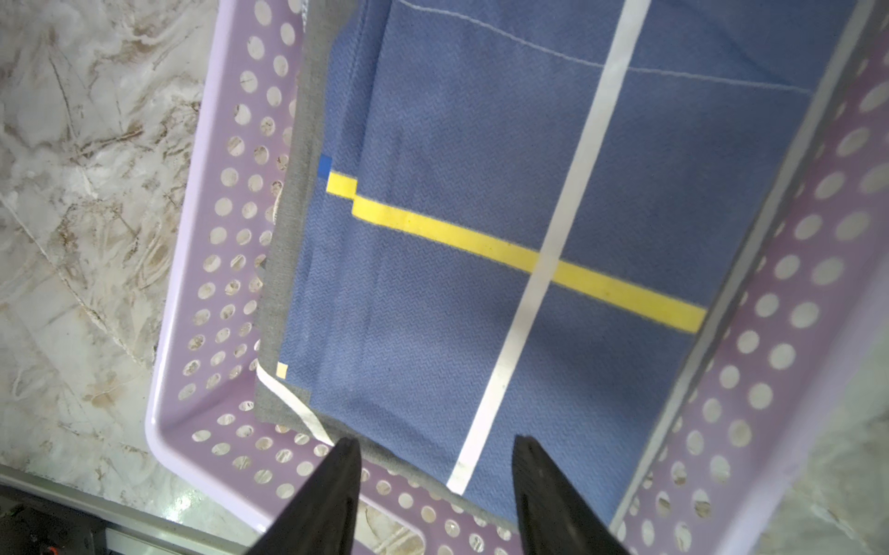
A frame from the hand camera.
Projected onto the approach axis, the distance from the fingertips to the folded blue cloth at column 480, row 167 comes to 7.2 centimetres.
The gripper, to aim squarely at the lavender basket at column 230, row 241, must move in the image up.
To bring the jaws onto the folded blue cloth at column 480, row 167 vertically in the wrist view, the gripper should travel 6.8 centimetres up.
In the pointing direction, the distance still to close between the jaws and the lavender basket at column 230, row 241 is 9.6 centimetres.
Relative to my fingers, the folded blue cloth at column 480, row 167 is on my right.
